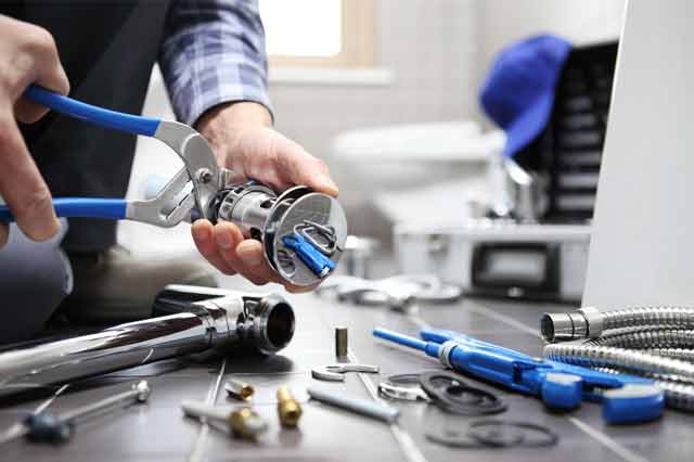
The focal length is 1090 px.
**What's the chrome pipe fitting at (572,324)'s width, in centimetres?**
2.1 cm

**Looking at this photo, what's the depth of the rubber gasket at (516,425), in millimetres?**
683 mm

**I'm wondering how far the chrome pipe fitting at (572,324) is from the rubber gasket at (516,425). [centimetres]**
16.8 cm

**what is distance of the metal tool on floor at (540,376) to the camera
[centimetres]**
73.6 cm

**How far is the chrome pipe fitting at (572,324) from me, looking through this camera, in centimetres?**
82.9 cm

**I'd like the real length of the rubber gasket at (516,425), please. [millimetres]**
55 mm

